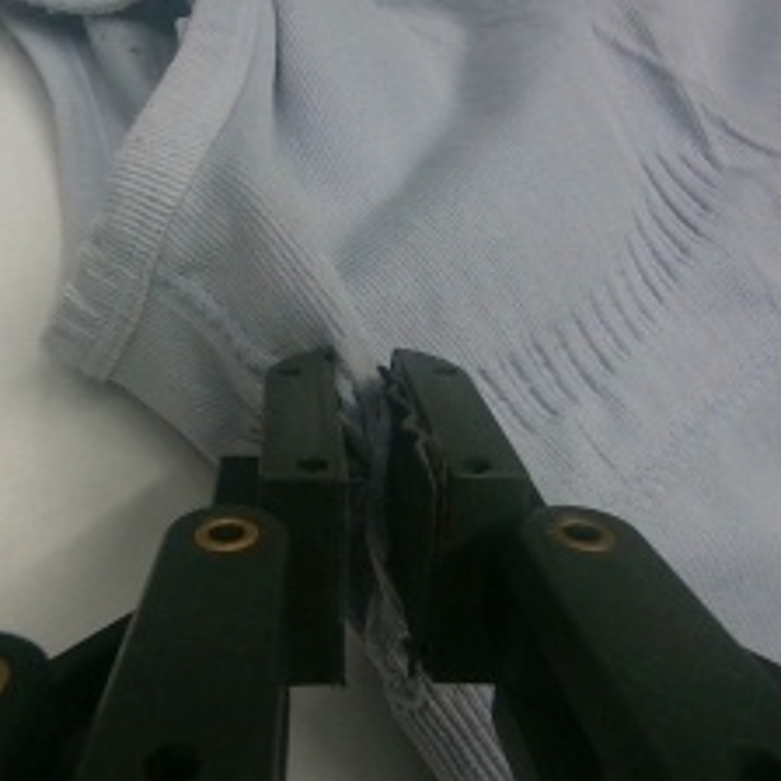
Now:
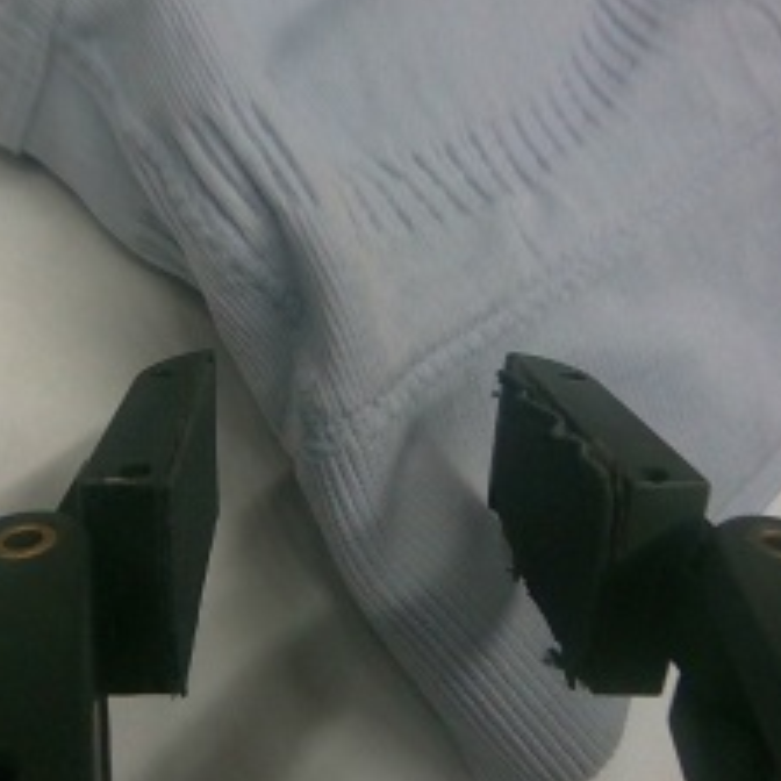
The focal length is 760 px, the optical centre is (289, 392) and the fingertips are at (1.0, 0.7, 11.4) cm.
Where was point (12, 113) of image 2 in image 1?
[106, 346]
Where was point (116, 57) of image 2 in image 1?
[222, 292]
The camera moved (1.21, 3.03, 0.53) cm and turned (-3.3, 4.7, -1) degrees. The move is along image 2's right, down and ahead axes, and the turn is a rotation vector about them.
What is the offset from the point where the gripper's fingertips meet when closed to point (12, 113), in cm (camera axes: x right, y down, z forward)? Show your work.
Same point in image 1: (106, 346)
Lens distortion: small
Corrected for the turn = (106, 346) rotated by (3.3, -4.7, 1) degrees = (39, 296)
Disparity in y = 296 - 113 = 183 px
Pixels from centre = 296 - 392 = -96 px
Depth = (focal length × move down - pixels from centre × move ahead) / disparity = (760 × 3.03 - (-96) × 0.53) / 183 = (2302.8 - (-50.88)) / 183 = 2353.68 / 183 = 12.9 cm
Right of the camera = (x - centre x) × depth / focal length = (12 - 289) × 12.9 / 760 = -4.7 cm
Down from the camera = (y - centre y) × depth / focal length = (113 - 392) × 12.9 / 760 = -4.7 cm
Offset = (right, down, depth) - fingertips = (-4.7, -4.7, 12.9) - (1.0, 0.7, 11.4) = (-5.7, -5.4, 1.5) cm
Between the fingers? no
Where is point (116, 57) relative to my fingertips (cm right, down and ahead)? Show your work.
Same point in image 1: (222, 292)
Lens distortion: small
Corrected for the turn = (222, 292) rotated by (3.3, -4.7, 1) degrees = (160, 244)
Disparity in y = 244 - 57 = 187 px
Pixels from centre = 244 - 392 = -148 px
Depth = (focal length × move down - pixels from centre × move ahead) / disparity = (760 × 3.03 - (-148) × 0.53) / 187 = (2302.8 - (-78.44)) / 187 = 2381.24 / 187 = 12.7 cm
Right of the camera = (x - centre x) × depth / focal length = (116 - 289) × 12.7 / 760 = -2.9 cm
Down from the camera = (y - centre y) × depth / focal length = (57 - 392) × 12.7 / 760 = -5.6 cm
Offset = (right, down, depth) - fingertips = (-2.9, -5.6, 12.7) - (1.0, 0.7, 11.4) = (-3.9, -6.3, 1.3) cm
Between the fingers? no
